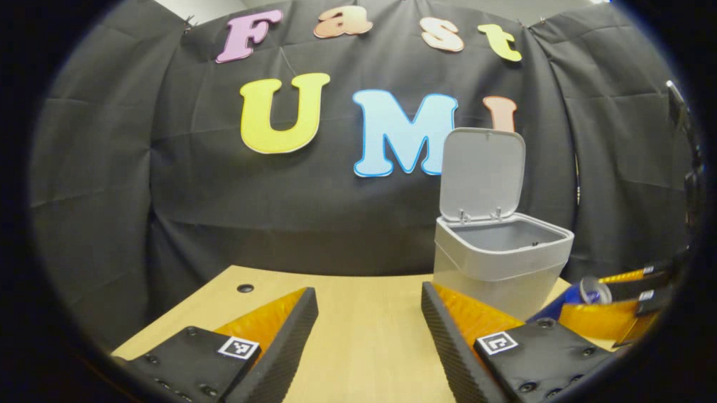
Question: Compute the depth of the surface at 230,69 in camera coordinates. Roughly is fine.
Answer: The surface at 230,69 sits 76 cm from the camera.

Question: What is the distance between the surface at 451,86 and the surface at 428,262, measured point to point? Roughly is fine.
Answer: From the surface at 451,86 to the surface at 428,262 it is 83 cm.

Question: What's the distance between the surface at 230,69 and the surface at 555,209? Roughly is fine.
Answer: Straight-line distance, the surface at 230,69 to the surface at 555,209: 176 cm.

Question: How far away does the surface at 210,120 sit from the point where this was shot? Roughly is fine.
Answer: The distance between the lens and the surface at 210,120 is 79 cm.

Question: how far away is the surface at 293,176 from the camera in this shot
Roughly is fine.
Answer: Relative to the camera, the surface at 293,176 sits at a depth of 82 cm.

Question: what is distance of the surface at 383,307 to the camera
Roughly is fine.
Answer: From where the picture was taken, the surface at 383,307 is about 62 cm away.

